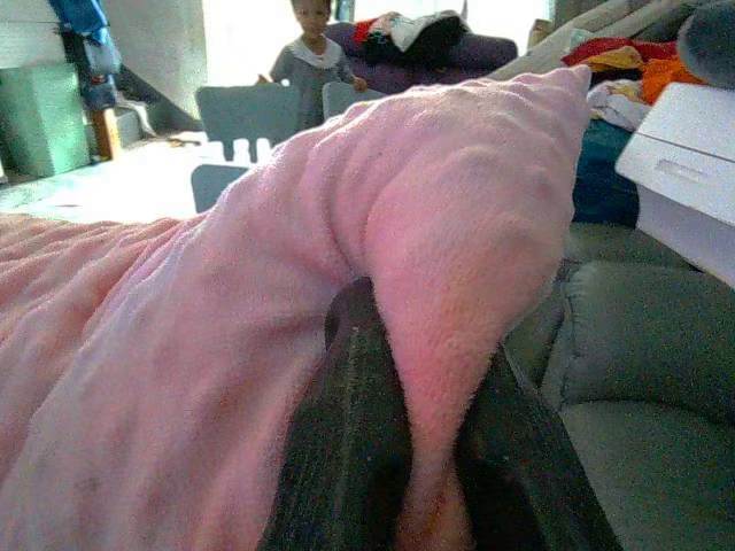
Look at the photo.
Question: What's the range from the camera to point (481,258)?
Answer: Around 70 mm.

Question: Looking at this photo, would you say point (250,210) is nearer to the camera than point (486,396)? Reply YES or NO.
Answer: NO.

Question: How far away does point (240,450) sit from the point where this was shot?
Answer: Around 85 mm.

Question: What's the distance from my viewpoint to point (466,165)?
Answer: Around 84 mm.

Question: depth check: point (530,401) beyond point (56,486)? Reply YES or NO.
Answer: NO.

